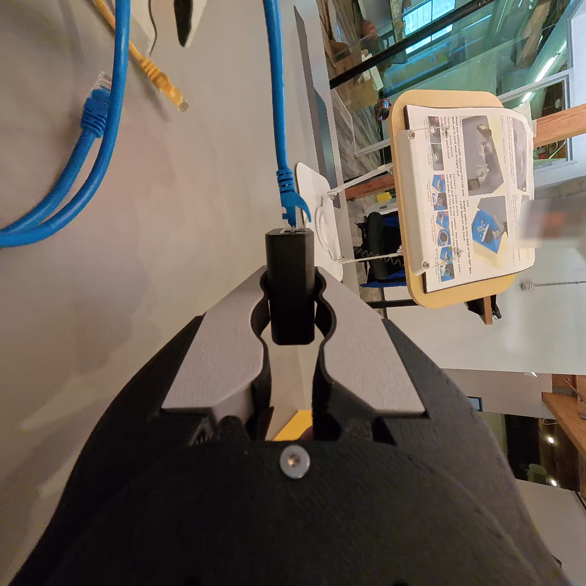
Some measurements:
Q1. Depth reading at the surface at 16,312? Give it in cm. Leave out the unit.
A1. 12.3

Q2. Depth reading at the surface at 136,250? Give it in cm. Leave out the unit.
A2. 17.8

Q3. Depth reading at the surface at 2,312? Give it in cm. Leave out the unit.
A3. 11.9

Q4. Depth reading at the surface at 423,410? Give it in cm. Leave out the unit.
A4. 6.3

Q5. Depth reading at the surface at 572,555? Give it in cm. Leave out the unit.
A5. 428.2

